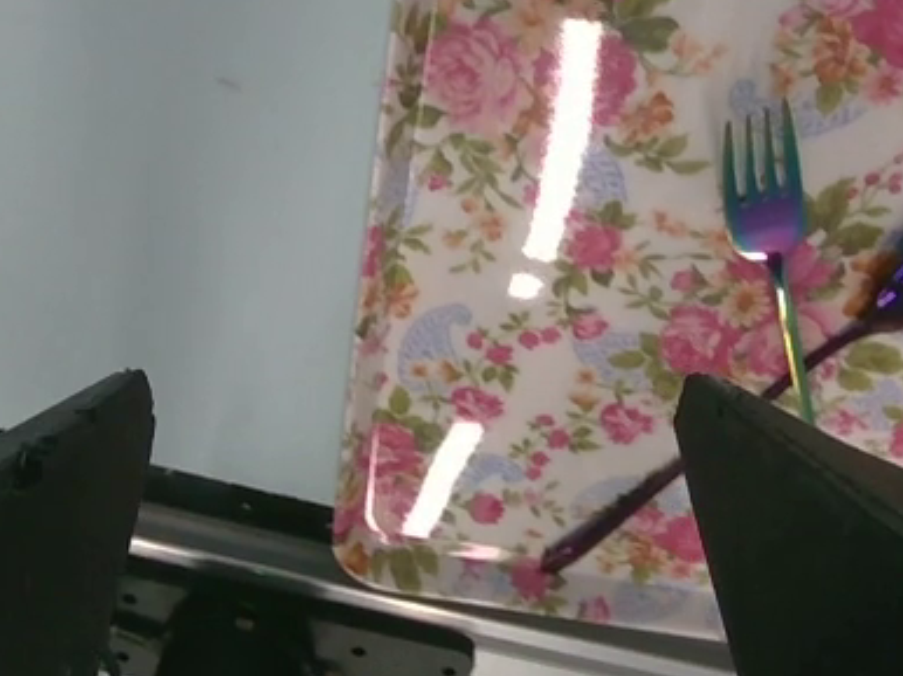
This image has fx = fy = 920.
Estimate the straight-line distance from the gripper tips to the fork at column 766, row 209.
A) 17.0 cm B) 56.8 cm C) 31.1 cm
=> A)
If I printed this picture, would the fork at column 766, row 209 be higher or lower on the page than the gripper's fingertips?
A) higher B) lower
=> A)
